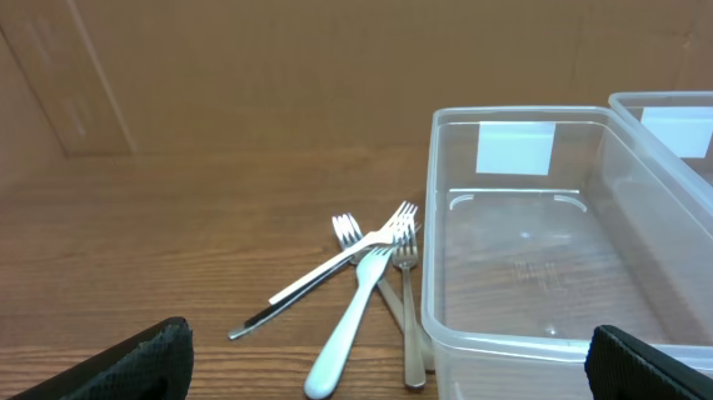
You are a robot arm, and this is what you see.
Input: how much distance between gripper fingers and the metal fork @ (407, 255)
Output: 11.4 inches
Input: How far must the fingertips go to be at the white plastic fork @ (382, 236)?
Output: 12.2 inches
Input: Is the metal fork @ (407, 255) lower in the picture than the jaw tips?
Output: no
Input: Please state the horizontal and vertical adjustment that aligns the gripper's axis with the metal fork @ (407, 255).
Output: 0.5 inches right; 5.8 inches down
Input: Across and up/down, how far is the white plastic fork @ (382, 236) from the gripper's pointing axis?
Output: 0.4 inches left; 5.6 inches down
